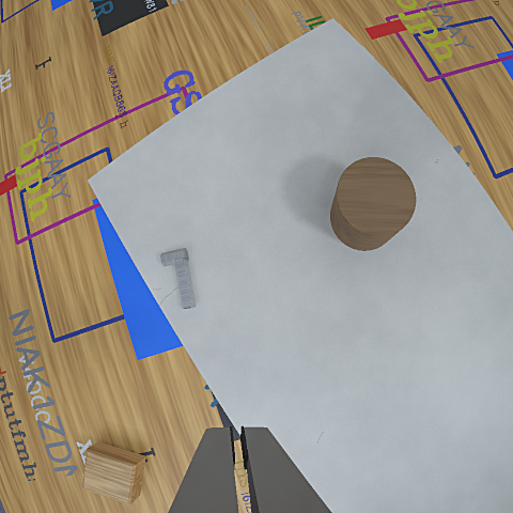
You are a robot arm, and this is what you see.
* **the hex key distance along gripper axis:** 4.8 inches
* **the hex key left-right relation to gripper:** Left
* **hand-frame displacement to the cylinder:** Right by 2.7 inches / up by 2.7 inches / forward by 2.9 inches
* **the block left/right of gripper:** Left
